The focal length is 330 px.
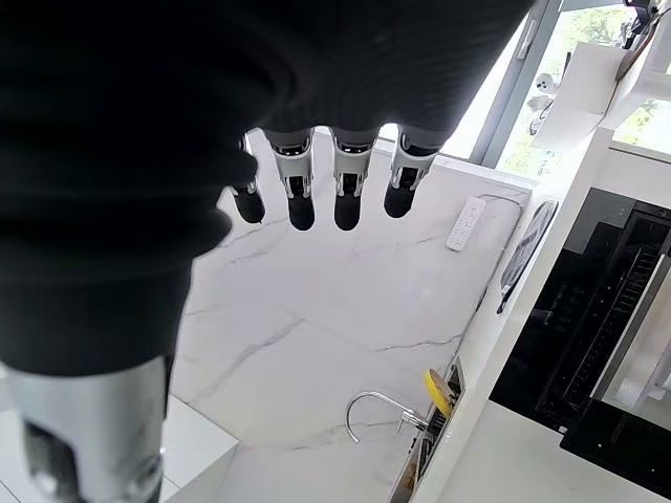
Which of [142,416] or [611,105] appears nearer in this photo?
[142,416]

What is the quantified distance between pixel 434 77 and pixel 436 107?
0.036ft

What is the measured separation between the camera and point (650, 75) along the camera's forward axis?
0.765 m

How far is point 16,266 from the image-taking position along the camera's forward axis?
4.8cm

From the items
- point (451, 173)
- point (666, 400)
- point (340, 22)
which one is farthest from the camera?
point (451, 173)

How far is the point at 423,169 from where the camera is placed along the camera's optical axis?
0.144m

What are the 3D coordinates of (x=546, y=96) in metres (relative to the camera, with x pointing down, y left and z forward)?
(-0.553, -0.721, 1.054)

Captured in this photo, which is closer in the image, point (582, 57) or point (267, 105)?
point (267, 105)

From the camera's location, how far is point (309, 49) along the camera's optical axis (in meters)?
0.061

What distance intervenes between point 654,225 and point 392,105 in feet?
3.223

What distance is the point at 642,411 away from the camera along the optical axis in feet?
2.023

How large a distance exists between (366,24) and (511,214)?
1420 mm

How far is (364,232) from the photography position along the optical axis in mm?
1449

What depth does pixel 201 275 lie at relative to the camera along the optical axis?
1708mm

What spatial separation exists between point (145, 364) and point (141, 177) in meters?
0.034

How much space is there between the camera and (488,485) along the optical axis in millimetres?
874

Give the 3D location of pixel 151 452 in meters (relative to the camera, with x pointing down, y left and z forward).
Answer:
(0.044, 0.040, 0.080)

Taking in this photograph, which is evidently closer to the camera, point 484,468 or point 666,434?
point 666,434

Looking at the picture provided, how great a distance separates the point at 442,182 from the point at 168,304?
4.698 feet

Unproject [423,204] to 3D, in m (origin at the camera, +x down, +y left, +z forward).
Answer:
(-0.270, -0.427, 1.375)

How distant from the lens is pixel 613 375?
0.630 metres

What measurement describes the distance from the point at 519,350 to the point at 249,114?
0.949m

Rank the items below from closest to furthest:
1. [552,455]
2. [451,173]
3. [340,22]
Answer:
1. [340,22]
2. [552,455]
3. [451,173]
